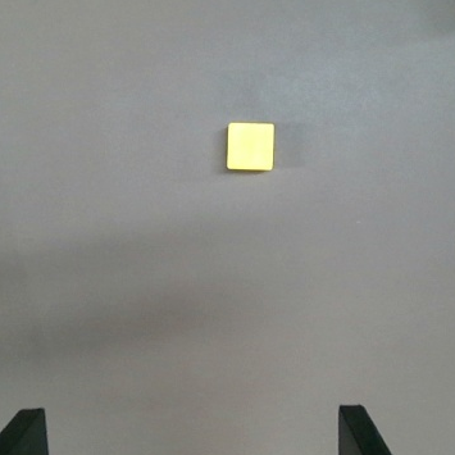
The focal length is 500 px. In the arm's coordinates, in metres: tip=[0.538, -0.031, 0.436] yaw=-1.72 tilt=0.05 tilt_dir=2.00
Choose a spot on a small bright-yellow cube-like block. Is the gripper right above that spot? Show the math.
Small bright-yellow cube-like block: at (250, 140)
Going straight down, the gripper lands at: (229, 232)
Gap right in the image ≈ 0.025 m
Gap up in the image ≈ 0.107 m
Image right, in the arm's axes = (cos(yaw), sin(yaw)) = (cos(-1.72), sin(-1.72)) = (-0.149, -0.989)
Image up, in the arm's axes = (-sin(yaw), cos(yaw)) = (0.989, -0.149)
Move = gap right × image right + gap up × image up = 0.025 × (-0.149, -0.989) + 0.107 × (0.989, -0.149) = (0.102, -0.041) m
Goal = tip + move = (0.538, -0.031) + (0.102, -0.041) = (0.640, -0.072) m
Distance to move = √(0.102² + (-0.041)²) = 0.110 m
Lined up (within 0.02 m)? 0.110 ≥ 0.02, so no
